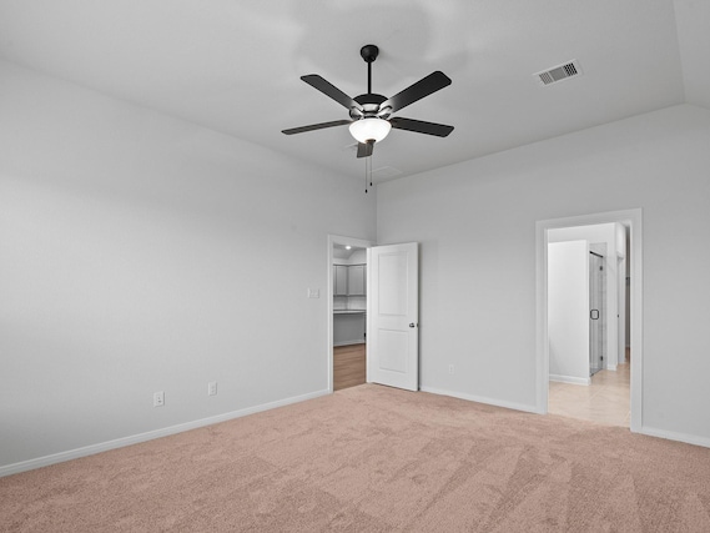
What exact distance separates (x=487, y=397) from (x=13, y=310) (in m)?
4.70

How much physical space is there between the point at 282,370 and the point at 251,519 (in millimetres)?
2463

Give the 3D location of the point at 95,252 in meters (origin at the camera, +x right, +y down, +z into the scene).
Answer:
(-2.18, -0.12, 3.39)

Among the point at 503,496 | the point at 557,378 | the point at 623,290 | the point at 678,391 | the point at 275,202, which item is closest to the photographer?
the point at 503,496

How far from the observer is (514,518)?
236cm

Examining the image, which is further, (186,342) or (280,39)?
(186,342)

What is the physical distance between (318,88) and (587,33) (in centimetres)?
181

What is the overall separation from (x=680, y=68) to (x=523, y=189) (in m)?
1.82

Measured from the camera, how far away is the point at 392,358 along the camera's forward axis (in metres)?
5.74

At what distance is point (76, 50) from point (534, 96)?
141 inches

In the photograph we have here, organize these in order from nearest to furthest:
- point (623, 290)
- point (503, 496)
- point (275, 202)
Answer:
point (503, 496), point (275, 202), point (623, 290)

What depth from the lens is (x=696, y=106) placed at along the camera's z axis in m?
3.52

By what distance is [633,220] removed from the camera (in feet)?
12.6

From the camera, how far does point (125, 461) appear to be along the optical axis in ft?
10.5

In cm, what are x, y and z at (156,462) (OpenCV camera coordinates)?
(-156, 154, 317)

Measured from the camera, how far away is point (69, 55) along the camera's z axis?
293cm

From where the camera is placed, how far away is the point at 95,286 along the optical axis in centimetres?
338

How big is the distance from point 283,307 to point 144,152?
7.22 feet

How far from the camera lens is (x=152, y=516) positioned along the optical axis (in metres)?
2.41

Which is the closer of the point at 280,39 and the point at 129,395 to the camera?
the point at 280,39

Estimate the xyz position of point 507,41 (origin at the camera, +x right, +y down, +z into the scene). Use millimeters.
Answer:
(1022, -1508, 2678)

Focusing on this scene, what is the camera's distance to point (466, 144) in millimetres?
4549

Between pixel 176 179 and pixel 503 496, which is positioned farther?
pixel 176 179
